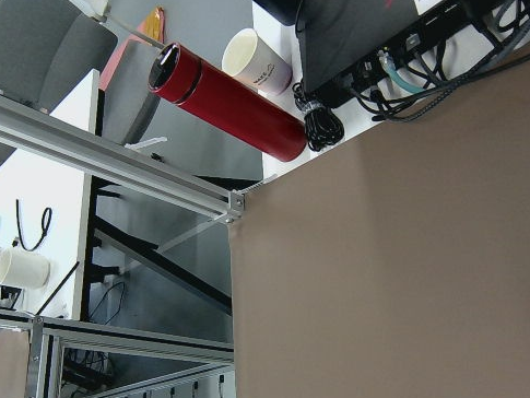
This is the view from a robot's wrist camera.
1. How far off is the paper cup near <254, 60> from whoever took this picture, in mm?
It's 753 mm away.
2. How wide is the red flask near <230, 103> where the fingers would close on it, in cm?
That'd be about 6.8 cm.
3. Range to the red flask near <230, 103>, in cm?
I'd say 66.9 cm.
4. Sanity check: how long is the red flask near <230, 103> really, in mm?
About 237 mm.
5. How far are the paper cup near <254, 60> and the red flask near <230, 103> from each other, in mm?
Close to 124 mm.
